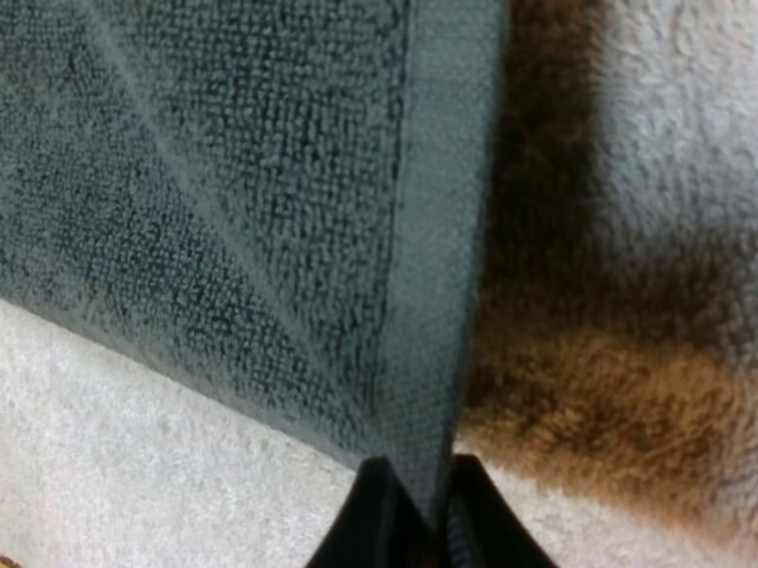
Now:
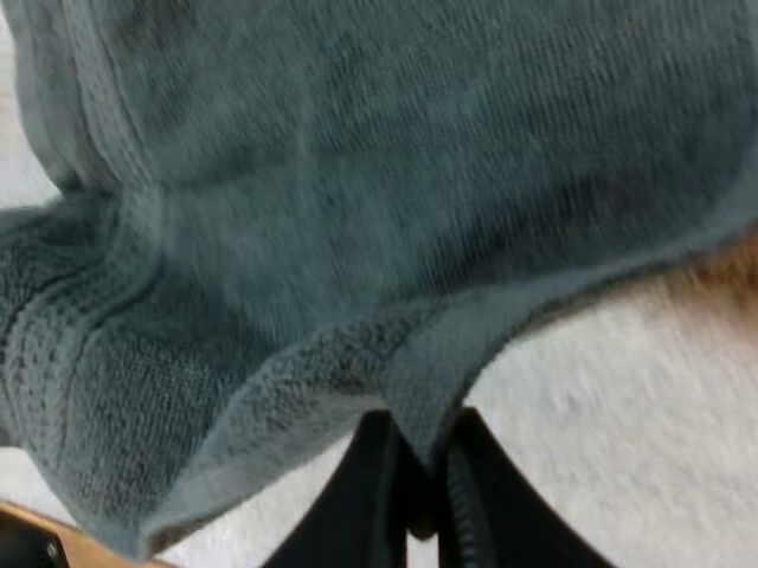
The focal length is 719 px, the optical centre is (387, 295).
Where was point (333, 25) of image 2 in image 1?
out of view
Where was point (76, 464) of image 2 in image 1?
out of view
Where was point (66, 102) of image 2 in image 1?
out of view
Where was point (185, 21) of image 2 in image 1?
out of view
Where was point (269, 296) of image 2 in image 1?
out of view
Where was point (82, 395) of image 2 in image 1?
out of view
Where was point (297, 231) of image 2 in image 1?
out of view
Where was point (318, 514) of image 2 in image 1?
on the gripper
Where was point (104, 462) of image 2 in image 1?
out of view
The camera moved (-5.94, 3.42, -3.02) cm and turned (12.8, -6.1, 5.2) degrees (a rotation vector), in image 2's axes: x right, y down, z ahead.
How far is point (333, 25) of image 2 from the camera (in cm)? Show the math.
In image 1: out of view, so can't triangulate
Depth by eye: about 15.1 cm
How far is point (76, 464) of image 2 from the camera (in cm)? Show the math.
In image 1: out of view, so can't triangulate
Depth by eye: about 17.5 cm
